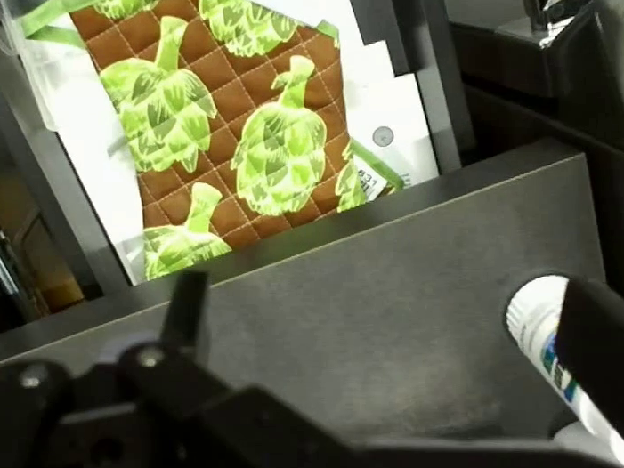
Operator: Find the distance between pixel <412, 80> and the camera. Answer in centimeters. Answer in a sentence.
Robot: Measured from the camera, pixel <412, 80> is 45.5 cm away.
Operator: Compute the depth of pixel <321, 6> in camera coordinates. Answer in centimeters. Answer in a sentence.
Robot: The distance between the camera and pixel <321, 6> comes out to 36.2 cm.
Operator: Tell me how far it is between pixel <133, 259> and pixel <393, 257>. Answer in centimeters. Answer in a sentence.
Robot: Between pixel <133, 259> and pixel <393, 257>, the distance is 17.4 cm.
